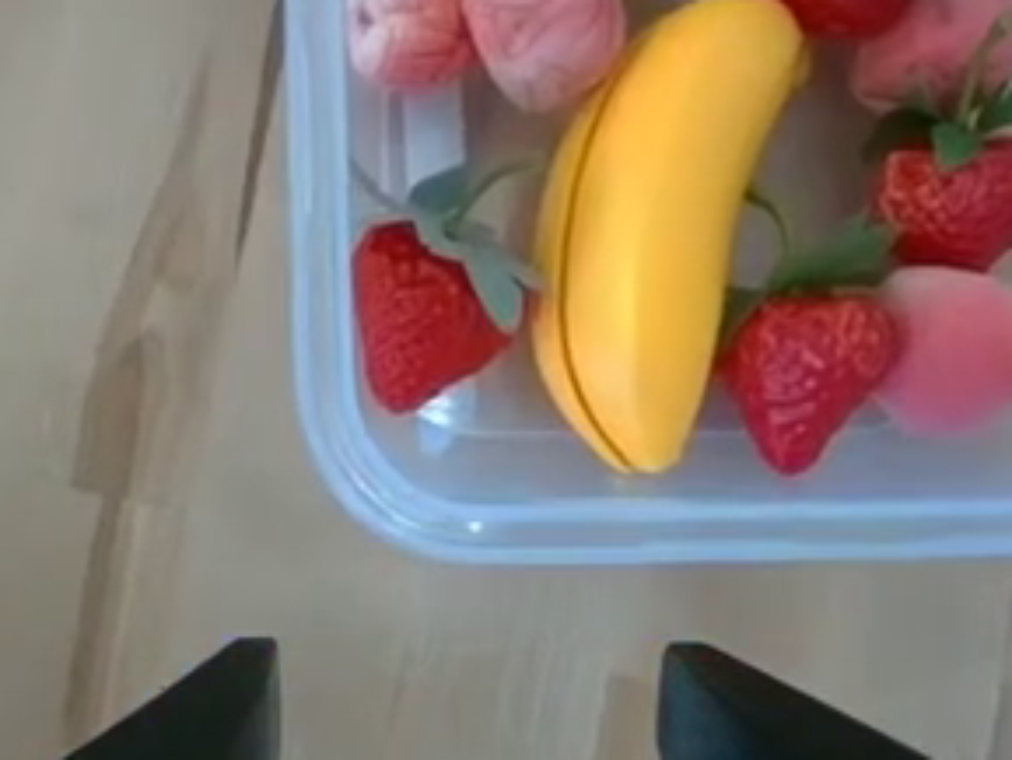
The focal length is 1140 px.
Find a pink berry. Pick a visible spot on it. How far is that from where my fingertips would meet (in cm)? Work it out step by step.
Where the fingertips would meet: pixel (475, 689), depth ≈ 11.0 cm
Pink berry: pixel (411, 47), depth ≈ 20.7 cm
Ahead = object depth - fingertip depth = 20.7 - 11.0 = 9.7 cm
Right of the fingertips ≈ -0.3 cm
Down from the fingertips ≈ -10.0 cm
Distance = √(ahead² + right² + down²) = √(9.7² + (-0.3)² + (-10.0)²) = 13.9 cm
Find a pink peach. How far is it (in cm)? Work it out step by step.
Pixel: (971, 358)
Edge pixels: (956, 431), (966, 274)
Span in the image = √((966 - 956)² + (431 - 274)²) = 157 px
True span ≈ 3.0 cm
Distance from the camera = focal length × true span / span in the image = 1140 × 3.0 / 157 = 21.8 cm
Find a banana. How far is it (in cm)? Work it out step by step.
Pixel: (667, 131)
Edge pixels: (549, 188), (733, 245)
Span in the image = √((733 - 549)² + (245 - 188)²) = 193 px
True span ≈ 3.5 cm
Distance from the camera = focal length × true span / span in the image = 1140 × 3.5 / 193 = 20.7 cm
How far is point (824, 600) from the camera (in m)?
0.236
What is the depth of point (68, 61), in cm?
21.8
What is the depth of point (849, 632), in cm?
23.7
